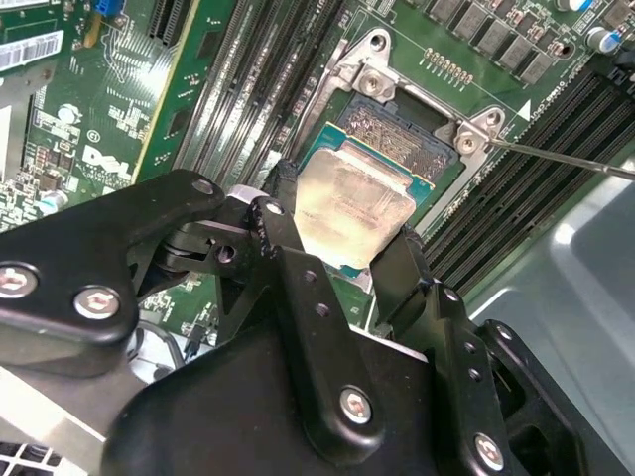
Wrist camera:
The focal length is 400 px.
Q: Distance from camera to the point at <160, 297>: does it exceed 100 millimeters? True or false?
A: true
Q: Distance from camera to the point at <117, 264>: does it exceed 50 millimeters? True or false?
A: true
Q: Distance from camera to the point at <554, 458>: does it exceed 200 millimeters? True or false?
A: false
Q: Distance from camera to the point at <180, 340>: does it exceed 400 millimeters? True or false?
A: false
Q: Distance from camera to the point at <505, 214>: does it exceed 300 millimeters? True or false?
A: false
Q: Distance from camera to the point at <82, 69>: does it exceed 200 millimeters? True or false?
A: false
